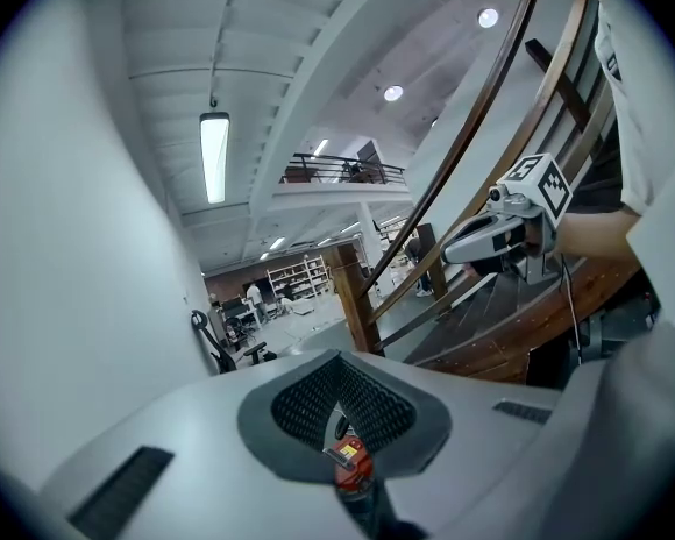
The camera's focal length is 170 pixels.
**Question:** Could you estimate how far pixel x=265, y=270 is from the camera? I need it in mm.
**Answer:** 5844 millimeters

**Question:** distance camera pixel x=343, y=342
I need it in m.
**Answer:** 2.543 meters

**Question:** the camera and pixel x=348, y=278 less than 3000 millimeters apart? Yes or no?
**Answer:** Yes

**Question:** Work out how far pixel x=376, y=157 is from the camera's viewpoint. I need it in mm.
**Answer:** 5161 millimeters

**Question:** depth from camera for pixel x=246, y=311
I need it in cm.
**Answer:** 505.4 centimeters

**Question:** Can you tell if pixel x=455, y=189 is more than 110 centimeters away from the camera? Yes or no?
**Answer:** Yes

